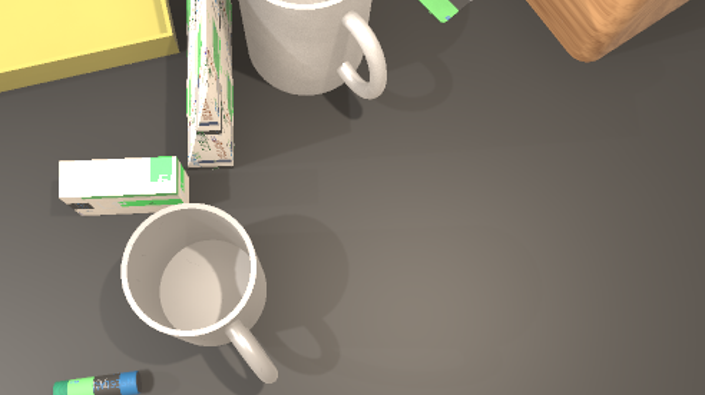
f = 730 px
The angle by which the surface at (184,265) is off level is 0 deg.
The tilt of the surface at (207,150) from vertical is 0 deg.
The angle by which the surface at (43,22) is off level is 0 deg.
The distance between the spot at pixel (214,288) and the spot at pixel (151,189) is 3 inches.
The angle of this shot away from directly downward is 15 deg.
